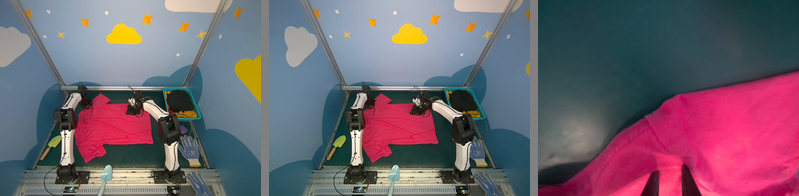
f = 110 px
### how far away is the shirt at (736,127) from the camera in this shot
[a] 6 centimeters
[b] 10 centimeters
b

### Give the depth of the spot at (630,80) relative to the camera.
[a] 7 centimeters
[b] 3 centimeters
a

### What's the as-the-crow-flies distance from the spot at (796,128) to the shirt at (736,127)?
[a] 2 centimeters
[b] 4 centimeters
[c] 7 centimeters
c

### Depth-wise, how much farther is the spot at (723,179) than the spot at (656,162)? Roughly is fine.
3 centimeters

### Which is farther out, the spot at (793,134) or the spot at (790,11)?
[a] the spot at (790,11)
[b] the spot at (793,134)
b

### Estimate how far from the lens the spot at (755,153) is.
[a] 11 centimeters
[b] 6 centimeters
a

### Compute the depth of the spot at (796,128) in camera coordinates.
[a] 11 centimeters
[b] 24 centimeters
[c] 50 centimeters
a

